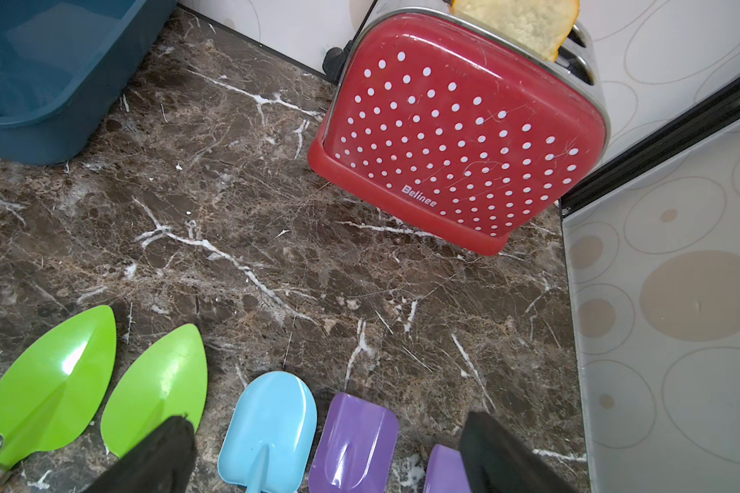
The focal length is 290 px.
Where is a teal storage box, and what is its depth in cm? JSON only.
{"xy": [1, 132], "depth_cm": 23.6}
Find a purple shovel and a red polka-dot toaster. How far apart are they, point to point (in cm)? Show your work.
Purple shovel: pixel (352, 442), depth ~ 25.9 cm
Red polka-dot toaster: pixel (455, 145), depth ~ 28.1 cm
Gap across the image ~ 27.2 cm
Depth gap = 28.1 - 25.9 = 2.2 cm
Distance = sqrt(gap across the image**2 + depth gap**2) = sqrt(27.2**2 + 2.2**2) = 27.3 cm
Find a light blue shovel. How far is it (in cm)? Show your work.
Location: (272, 422)
Opposite edges: (225, 439), (307, 461)
Size in pixels = sqrt((307 - 225)**2 + (461 - 439)**2) = 85 px
Physical size ~ 7.1 cm
Distance from the camera = focal length * physical size / size in pixels = 290 * 7.1 / 85 = 24.2 cm
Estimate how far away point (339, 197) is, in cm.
38.0
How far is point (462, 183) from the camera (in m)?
0.312
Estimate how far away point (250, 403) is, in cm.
25.5
